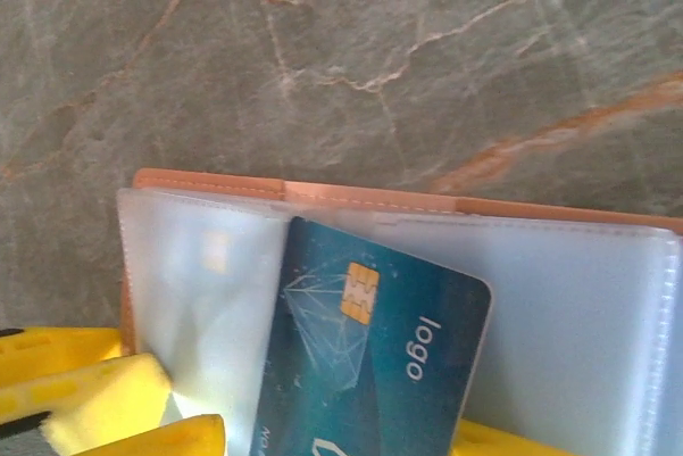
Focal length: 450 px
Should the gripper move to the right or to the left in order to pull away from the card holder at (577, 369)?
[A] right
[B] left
[B]
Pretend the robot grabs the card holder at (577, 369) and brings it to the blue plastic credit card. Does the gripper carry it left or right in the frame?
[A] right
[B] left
[B]
